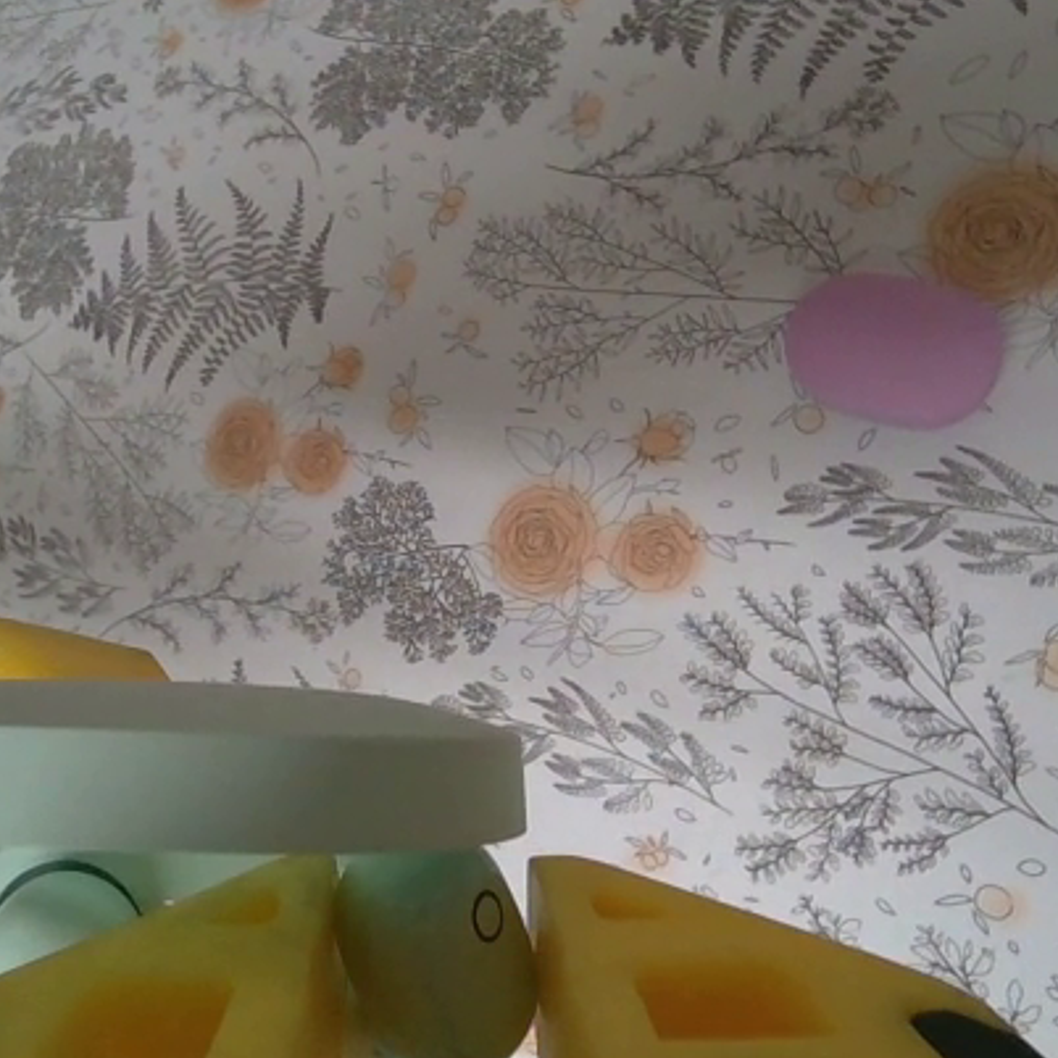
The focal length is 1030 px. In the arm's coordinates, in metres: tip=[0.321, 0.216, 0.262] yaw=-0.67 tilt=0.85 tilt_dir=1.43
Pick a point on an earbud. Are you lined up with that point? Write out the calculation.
Earbud: at (435, 946)
Going straight down, the gripper lands at: (436, 904)
Offset right in the image ≈ 0.005 m
Offset up in the image ≈ -0.001 m
Image right, in the arm's axes = (cos(yaw), sin(yaw)) = (cos(-0.67), sin(-0.67)) = (0.784, -0.621)
Image up, in the arm's axes = (-sin(yaw), cos(yaw)) = (0.621, 0.784)
Move = offset right × image right + offset up × image up = 0.005 × (0.784, -0.621) + (-0.001) × (0.621, 0.784) = (0.003, -0.004) m
Target = tip + move = (0.321, 0.216) + (0.003, -0.004) = (0.324, 0.212) m
Distance to move = √(0.003² + (-0.004)²) = 0.005 m
Lined up (within 0.02 m)? 0.005 < 0.02, so yes
